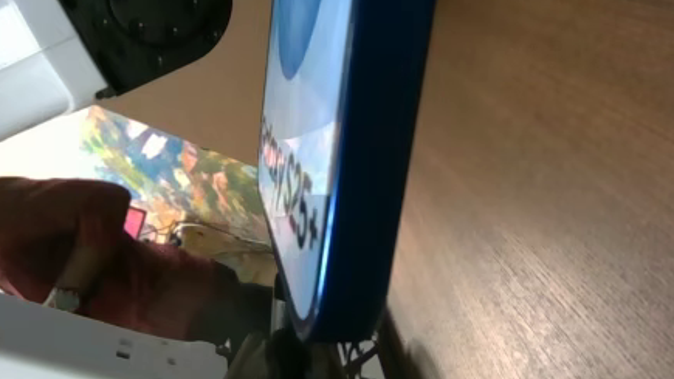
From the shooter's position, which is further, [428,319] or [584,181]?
[428,319]

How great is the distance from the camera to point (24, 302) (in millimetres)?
282

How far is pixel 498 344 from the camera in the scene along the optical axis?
360 mm

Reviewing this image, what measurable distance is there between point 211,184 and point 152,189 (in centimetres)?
31.4

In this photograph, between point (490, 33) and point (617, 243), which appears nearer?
point (617, 243)

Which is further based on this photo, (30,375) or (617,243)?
(617,243)

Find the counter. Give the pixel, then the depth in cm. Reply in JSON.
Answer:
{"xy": [614, 209], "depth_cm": 31.2}

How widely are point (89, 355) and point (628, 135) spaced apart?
347 mm

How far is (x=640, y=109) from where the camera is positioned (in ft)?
1.046

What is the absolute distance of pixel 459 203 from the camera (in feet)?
1.505

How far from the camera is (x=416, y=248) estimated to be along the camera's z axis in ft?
1.636

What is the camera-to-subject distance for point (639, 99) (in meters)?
0.322

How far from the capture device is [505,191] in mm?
408

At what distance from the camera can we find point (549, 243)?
0.349 metres

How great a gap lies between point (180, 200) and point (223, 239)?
1.099 feet

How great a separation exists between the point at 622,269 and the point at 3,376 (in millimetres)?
343

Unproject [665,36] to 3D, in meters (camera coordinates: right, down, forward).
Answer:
(0.200, -0.094, 0.320)

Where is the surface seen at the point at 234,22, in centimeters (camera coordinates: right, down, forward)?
(-15.2, -24.8, 72.9)

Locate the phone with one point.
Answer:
[341,101]
